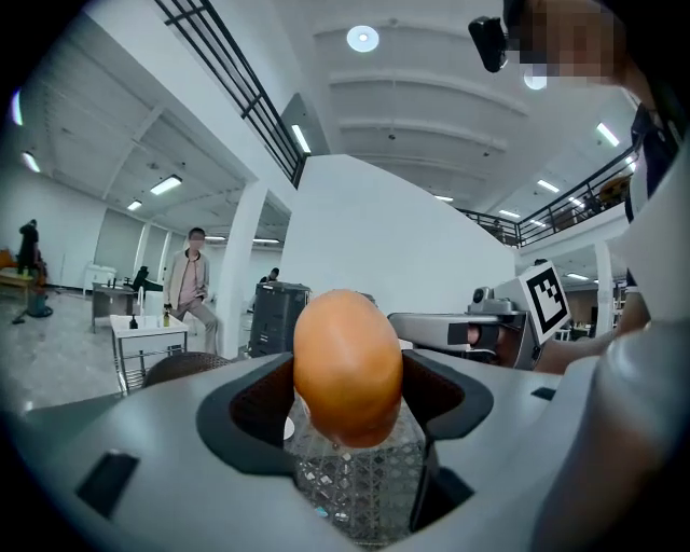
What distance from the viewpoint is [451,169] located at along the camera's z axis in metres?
4.738

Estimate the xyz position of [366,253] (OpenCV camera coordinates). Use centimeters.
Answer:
(29.6, -29.4, 233.8)

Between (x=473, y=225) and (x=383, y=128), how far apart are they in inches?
160.06

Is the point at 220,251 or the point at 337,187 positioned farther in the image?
the point at 220,251

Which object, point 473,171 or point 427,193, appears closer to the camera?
point 427,193

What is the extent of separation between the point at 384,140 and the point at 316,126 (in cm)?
243.4

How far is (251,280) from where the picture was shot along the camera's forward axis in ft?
17.320

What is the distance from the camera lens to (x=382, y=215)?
2382 millimetres

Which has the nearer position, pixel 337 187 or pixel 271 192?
pixel 271 192

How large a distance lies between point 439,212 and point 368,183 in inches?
48.94

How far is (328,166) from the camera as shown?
2.669 m

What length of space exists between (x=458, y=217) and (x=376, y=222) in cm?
134.5

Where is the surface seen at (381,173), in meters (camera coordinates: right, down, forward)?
(0.606, -1.730, 2.488)

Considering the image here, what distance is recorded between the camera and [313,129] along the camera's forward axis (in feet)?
10.382

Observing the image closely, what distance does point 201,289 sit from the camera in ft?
4.894

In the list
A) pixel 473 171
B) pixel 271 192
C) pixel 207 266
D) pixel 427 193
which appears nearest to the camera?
pixel 207 266

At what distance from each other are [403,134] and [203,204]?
5.691 m

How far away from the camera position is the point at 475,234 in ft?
7.022

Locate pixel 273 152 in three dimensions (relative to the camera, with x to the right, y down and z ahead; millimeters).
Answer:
(-1124, -1893, 2061)

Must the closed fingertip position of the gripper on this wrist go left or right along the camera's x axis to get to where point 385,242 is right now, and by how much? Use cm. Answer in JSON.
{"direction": "right", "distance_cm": 57.5}

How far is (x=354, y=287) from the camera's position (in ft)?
7.508

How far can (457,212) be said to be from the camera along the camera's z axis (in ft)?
7.288

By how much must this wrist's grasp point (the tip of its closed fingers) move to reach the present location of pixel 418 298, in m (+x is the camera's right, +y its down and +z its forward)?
(1.021, 0.286, 2.052)

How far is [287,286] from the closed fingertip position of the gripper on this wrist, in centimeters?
172.9

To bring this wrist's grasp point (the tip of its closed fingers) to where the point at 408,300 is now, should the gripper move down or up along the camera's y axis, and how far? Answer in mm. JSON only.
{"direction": "down", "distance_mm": 314}

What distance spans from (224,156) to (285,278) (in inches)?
71.38

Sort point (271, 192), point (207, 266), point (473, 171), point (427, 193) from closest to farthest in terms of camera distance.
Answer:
point (207, 266) < point (271, 192) < point (427, 193) < point (473, 171)
